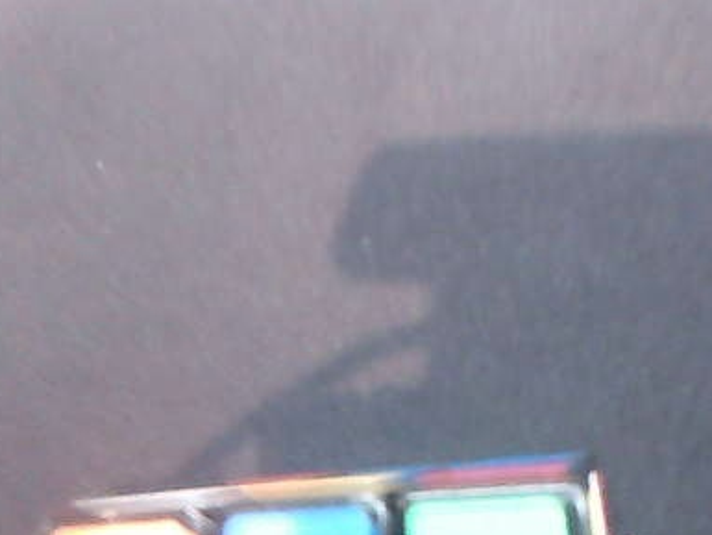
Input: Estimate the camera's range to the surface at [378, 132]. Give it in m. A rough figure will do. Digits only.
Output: 0.15
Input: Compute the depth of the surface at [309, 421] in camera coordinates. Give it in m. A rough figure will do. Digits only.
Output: 0.15
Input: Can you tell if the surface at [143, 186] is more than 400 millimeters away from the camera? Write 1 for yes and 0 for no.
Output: 0
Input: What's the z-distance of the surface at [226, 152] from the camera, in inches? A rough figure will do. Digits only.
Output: 6
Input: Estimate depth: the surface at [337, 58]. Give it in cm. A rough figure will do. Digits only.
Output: 16
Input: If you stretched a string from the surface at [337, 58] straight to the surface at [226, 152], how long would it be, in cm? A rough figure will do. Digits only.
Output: 3
